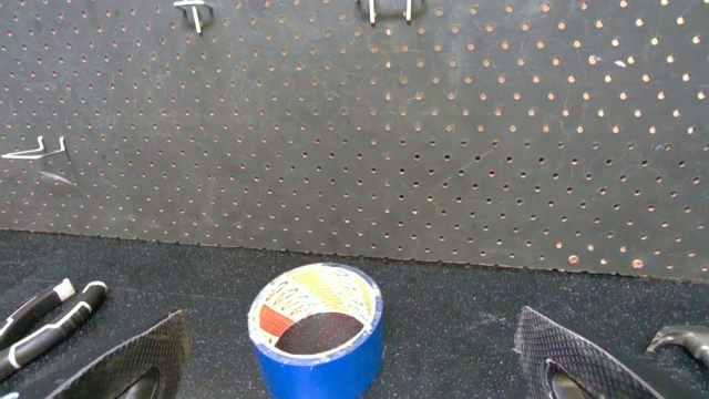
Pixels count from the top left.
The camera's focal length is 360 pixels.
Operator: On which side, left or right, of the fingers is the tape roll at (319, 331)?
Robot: Left
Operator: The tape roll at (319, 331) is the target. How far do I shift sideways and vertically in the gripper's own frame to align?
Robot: Left 0.029 meters; down 0.154 meters
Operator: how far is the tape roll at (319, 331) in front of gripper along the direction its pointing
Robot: 0.133 meters
